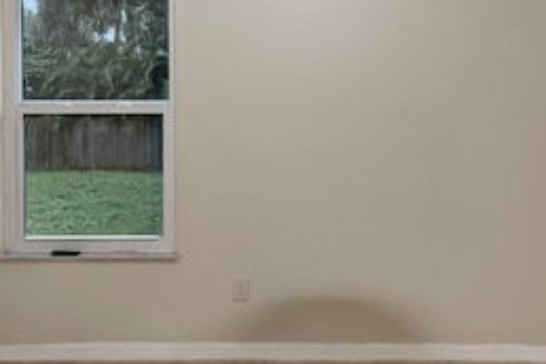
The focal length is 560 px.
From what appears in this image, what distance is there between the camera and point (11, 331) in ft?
10.2

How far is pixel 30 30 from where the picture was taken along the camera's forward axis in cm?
297

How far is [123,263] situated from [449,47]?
6.47 ft

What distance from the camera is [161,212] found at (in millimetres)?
3018

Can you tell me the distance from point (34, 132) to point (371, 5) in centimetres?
185

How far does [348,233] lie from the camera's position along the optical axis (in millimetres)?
2885

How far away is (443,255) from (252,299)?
3.24ft

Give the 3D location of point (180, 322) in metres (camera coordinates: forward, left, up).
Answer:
(3.03, 0.44, -0.68)

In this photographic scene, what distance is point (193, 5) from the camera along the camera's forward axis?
280 centimetres

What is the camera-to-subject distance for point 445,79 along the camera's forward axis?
8.93 ft

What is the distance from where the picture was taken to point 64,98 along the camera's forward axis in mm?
2999

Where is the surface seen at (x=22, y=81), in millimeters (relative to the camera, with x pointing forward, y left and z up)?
(3005, 1274, 538)

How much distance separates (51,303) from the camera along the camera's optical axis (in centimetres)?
308

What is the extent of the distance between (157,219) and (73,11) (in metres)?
1.16

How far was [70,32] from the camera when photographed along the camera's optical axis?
295 cm

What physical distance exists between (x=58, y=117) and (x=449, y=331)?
228 centimetres

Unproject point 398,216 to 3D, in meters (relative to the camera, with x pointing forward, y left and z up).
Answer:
(2.84, -0.65, -0.16)

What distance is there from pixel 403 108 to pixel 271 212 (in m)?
0.84
